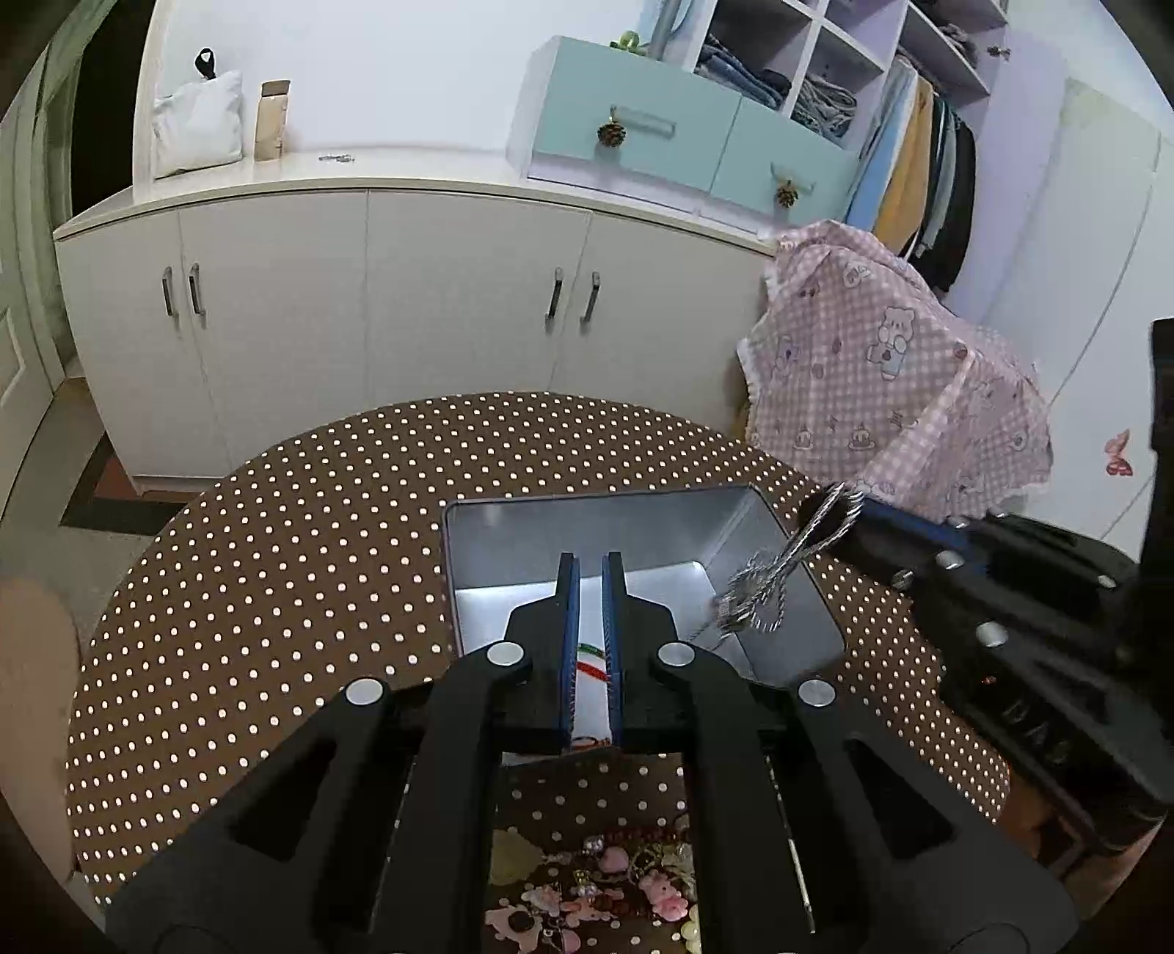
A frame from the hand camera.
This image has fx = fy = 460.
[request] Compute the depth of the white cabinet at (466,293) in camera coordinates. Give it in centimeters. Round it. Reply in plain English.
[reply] 73 cm or so.
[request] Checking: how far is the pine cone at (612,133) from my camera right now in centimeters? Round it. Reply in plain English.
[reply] Estimated at 65 cm.
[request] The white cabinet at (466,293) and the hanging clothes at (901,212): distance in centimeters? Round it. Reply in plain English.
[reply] About 99 cm, straight-line.
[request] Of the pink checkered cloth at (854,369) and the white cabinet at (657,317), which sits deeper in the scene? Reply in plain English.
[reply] The white cabinet is deeper.
